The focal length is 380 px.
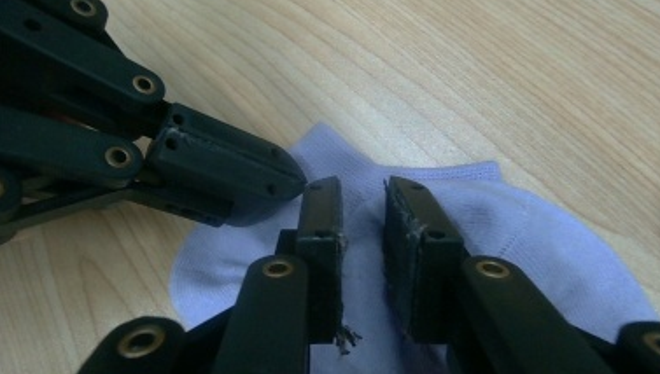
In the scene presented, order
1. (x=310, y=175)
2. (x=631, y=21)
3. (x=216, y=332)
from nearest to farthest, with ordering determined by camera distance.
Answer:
(x=216, y=332)
(x=310, y=175)
(x=631, y=21)

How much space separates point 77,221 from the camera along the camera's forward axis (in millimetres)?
129

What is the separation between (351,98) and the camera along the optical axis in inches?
5.35

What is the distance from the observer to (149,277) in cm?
11.8

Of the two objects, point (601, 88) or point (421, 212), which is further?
point (601, 88)

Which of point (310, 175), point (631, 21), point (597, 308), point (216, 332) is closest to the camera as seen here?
point (216, 332)

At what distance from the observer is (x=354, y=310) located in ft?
0.297

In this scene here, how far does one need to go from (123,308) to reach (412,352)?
0.285 ft

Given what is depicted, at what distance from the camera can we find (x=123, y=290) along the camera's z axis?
11.7cm

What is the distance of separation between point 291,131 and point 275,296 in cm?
8.2

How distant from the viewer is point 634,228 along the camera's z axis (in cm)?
10.6

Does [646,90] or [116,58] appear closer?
[116,58]

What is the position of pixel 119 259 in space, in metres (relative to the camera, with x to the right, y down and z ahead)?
(-0.068, 0.024, 0.122)

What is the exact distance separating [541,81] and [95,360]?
0.467 ft

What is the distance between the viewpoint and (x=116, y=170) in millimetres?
77

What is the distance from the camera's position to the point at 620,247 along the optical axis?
0.342 ft

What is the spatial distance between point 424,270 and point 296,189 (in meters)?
0.044

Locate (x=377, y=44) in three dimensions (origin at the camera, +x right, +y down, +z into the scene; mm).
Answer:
(18, -54, 145)

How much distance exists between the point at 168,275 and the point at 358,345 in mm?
63

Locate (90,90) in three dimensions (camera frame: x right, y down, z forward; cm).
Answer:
(-5.4, -2.2, 8.5)

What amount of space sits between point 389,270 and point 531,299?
3.5cm

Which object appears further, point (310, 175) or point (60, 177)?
point (310, 175)

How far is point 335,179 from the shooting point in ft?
0.322
